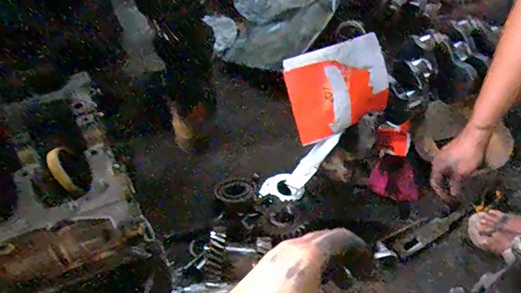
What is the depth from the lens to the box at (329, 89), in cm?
75.5
